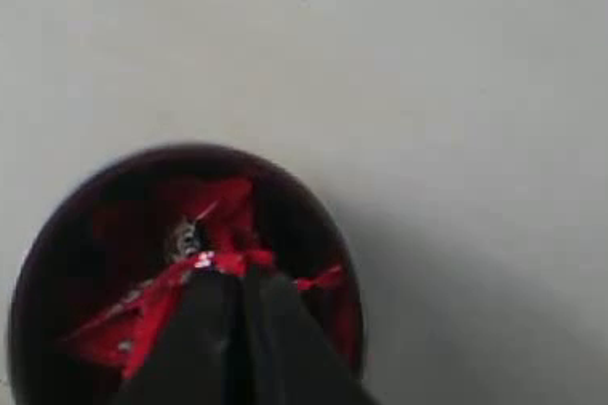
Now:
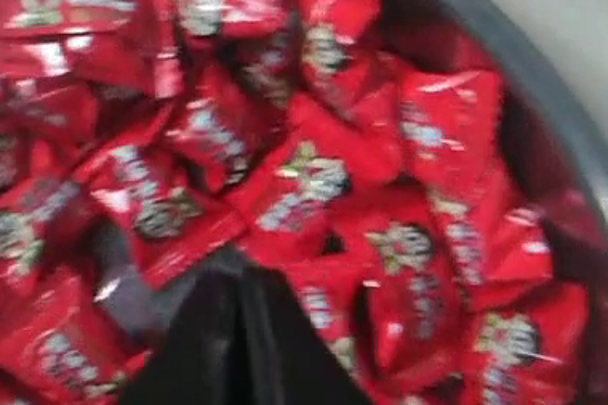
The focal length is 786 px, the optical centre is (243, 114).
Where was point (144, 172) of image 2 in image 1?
out of view
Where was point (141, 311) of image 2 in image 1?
out of view
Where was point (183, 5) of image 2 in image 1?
out of view
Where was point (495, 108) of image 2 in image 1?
out of view
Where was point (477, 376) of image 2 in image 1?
out of view
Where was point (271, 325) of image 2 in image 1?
on the gripper
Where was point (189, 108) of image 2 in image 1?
out of view
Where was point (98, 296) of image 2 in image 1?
out of view
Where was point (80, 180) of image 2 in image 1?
out of view
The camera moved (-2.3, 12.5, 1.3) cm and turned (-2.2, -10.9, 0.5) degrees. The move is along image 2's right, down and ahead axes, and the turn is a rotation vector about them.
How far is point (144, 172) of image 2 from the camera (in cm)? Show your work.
In image 1: out of view, so can't triangulate
Depth ≈ 18.7 cm
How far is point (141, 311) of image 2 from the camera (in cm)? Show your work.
In image 1: out of view, so can't triangulate
Depth ≈ 19.8 cm
